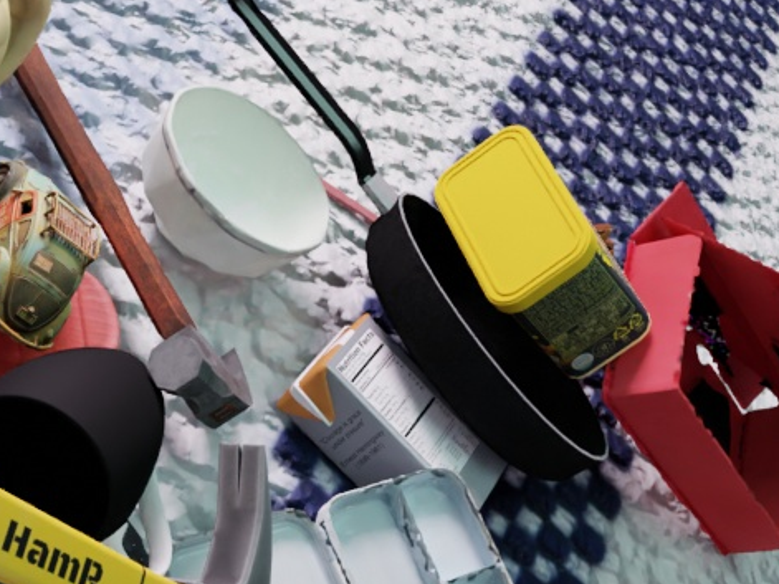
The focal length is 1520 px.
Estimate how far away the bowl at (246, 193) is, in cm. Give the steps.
Opposite edges: (230, 91), (230, 276)
Physical size parallel to the image plane ≈ 10.7 cm
Size in the image = 276 − 91 = 185 px
Distance = focal length × physical size / size in the image = 1520 × 10.7 / 185 = 87.9 cm
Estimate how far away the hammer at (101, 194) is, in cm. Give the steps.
Opposite edges: (14, 74), (233, 418)
Physical size parallel to the image plane ≈ 21.9 cm
Size in the image = √((233 − 14)² + (418 − 74)²) = 408 px
Distance = focal length × physical size / size in the image = 1520 × 21.9 / 408 = 81.6 cm
